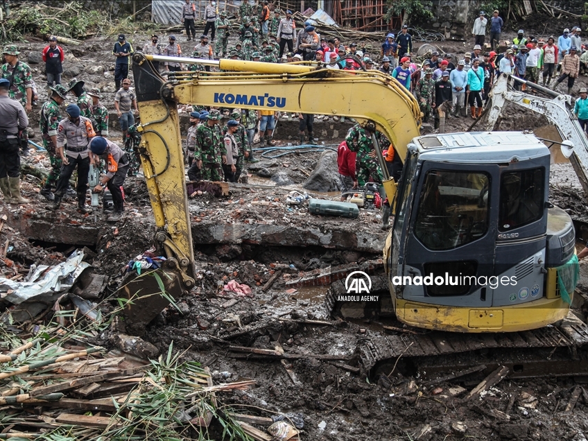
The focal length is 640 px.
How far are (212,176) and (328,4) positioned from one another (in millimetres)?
15659

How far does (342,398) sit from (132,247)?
4.18m

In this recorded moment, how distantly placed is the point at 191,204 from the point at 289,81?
182 inches

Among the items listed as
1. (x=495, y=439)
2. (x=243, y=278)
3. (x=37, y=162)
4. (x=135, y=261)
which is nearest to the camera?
(x=495, y=439)

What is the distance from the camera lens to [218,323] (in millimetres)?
8098

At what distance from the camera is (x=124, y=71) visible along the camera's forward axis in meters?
17.6

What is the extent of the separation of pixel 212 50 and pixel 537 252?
55.8 ft

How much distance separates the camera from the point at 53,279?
806 cm

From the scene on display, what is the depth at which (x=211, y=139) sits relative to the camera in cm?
1226

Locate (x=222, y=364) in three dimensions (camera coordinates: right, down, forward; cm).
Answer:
(-83, 166, 743)

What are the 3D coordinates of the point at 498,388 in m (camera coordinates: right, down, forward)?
(2.28, 1.87, 7.12)

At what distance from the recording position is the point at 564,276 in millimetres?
6954

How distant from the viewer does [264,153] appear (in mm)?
16104

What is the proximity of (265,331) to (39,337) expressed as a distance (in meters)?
2.56

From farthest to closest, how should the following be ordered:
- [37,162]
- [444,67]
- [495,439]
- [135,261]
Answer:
[444,67], [37,162], [135,261], [495,439]

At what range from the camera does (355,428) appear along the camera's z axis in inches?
256

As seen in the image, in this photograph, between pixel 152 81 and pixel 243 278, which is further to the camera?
pixel 243 278

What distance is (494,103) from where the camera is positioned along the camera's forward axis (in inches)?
497

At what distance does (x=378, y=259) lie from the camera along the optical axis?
31.0 feet

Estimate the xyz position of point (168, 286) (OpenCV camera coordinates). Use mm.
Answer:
(-1454, 762, 7479)

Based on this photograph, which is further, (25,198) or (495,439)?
(25,198)

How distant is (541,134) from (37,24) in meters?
17.0
